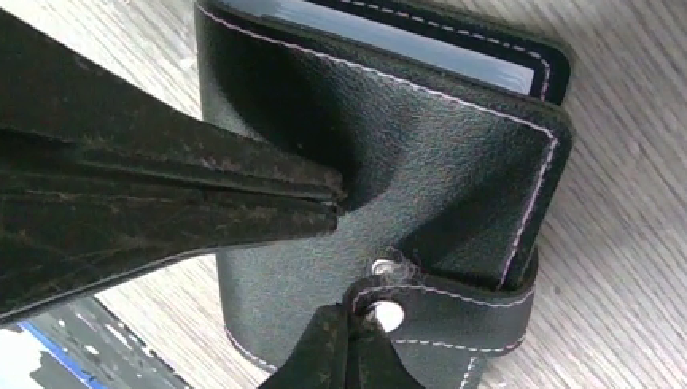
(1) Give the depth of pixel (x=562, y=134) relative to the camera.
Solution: It's roughly 4.3 inches from the lens.
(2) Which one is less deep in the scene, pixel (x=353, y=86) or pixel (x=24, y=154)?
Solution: Pixel (x=24, y=154) sits closer.
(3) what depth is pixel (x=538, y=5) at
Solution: Its depth is about 4.7 inches.
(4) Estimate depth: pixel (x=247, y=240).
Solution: Roughly 4.5 inches from the viewpoint.
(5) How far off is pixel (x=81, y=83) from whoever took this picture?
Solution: 3.6 inches or so.
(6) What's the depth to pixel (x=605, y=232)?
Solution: Its depth is about 5.5 inches.
